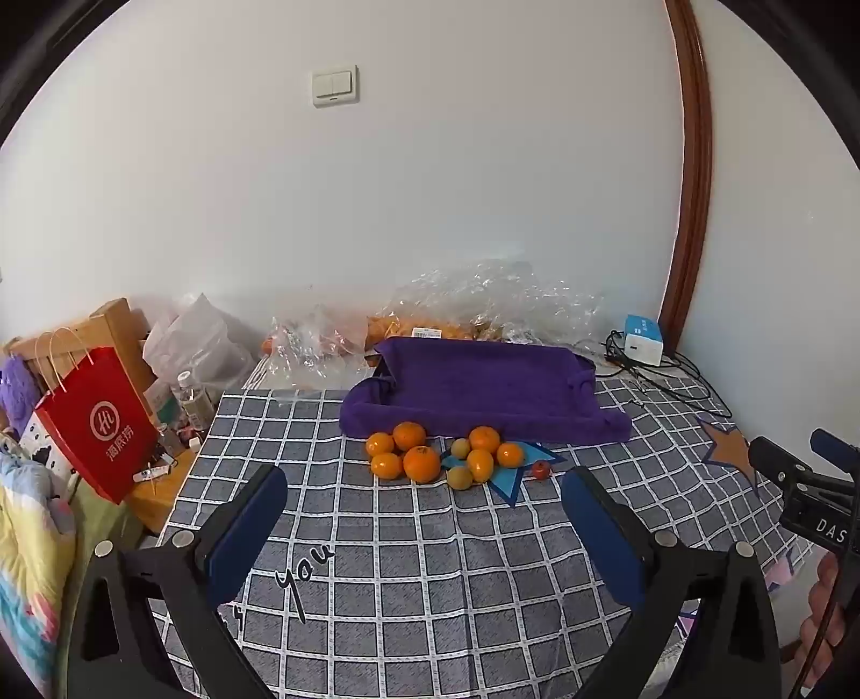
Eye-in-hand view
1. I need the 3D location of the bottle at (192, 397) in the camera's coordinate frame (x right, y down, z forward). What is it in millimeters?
(-422, 43, 496)
